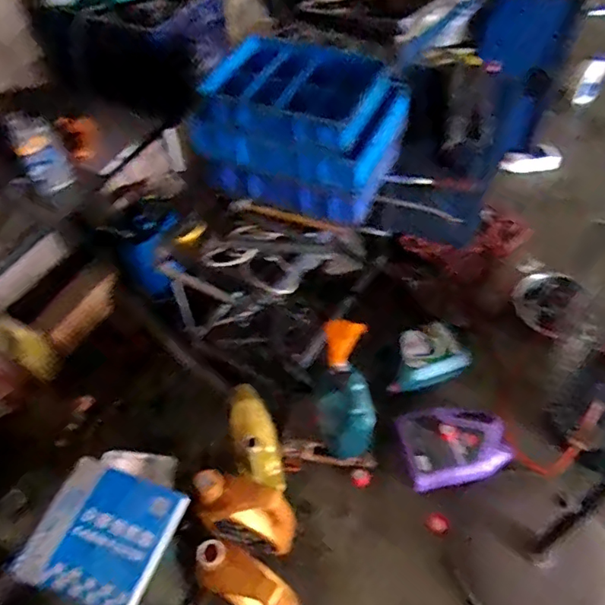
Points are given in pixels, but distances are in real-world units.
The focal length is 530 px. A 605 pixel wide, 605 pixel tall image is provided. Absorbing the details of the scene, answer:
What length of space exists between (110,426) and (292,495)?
0.620 meters

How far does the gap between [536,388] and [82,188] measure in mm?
1452

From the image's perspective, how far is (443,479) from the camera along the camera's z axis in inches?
54.33

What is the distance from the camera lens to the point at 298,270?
48.35 inches

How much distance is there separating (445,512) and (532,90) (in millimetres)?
1569

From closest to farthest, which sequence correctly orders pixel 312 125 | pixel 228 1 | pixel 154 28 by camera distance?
pixel 312 125 → pixel 154 28 → pixel 228 1

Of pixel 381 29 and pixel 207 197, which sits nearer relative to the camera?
pixel 381 29

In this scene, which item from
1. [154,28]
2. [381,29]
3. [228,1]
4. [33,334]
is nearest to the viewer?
[381,29]

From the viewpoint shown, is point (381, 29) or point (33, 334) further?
point (33, 334)

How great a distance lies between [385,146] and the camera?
4.066ft

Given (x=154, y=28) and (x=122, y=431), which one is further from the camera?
(x=122, y=431)

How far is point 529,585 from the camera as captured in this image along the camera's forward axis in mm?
1248

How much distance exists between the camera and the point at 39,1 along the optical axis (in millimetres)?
1346

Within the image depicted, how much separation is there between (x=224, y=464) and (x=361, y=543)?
1.411 ft

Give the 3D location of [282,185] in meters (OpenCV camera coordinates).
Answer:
(-0.047, -0.274, 1.242)

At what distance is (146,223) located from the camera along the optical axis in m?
1.694

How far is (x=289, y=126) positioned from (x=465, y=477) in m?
0.992

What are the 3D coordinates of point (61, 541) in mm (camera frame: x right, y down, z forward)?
(-458, 455, 1006)

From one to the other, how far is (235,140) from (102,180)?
1.277 ft

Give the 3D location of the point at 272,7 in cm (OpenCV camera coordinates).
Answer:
(-8.6, -84.8, 152.1)

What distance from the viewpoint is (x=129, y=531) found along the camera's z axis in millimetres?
1018

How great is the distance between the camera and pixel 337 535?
4.583 ft

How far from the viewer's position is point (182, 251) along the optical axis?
130.9 cm
